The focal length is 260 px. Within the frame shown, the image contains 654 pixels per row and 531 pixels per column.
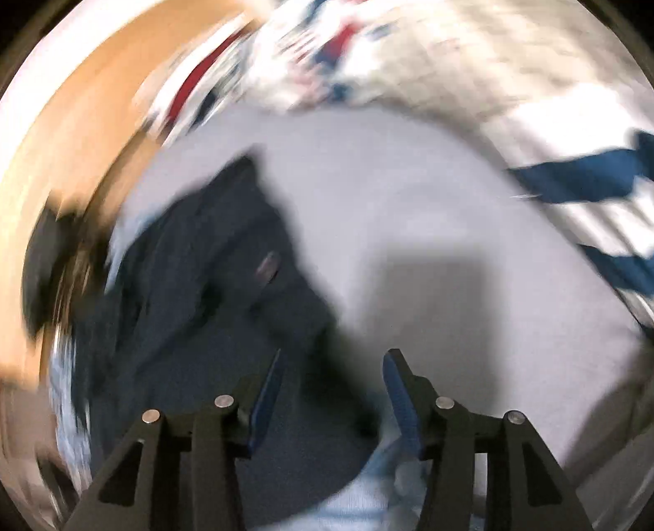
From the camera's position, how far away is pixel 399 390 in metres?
0.085

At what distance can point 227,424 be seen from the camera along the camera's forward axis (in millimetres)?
64

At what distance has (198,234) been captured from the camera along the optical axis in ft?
0.796

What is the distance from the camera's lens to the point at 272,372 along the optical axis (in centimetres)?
9.4

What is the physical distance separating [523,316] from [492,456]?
0.092m

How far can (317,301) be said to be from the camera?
6.76 inches

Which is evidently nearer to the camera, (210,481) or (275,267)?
(210,481)

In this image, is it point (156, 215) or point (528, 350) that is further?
point (156, 215)

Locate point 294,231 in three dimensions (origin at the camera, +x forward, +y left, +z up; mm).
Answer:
(204, 26, 28)

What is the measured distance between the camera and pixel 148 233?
11.75 inches

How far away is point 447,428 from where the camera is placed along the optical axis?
5.8 centimetres

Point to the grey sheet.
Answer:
(410,196)

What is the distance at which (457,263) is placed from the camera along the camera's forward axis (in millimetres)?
142

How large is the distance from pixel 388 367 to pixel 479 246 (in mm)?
98

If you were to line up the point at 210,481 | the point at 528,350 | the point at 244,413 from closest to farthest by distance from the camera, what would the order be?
the point at 210,481 → the point at 244,413 → the point at 528,350

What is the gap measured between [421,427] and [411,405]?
0.42 inches

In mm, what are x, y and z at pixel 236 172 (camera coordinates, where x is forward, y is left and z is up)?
(272, 105, 110)

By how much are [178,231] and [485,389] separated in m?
0.319
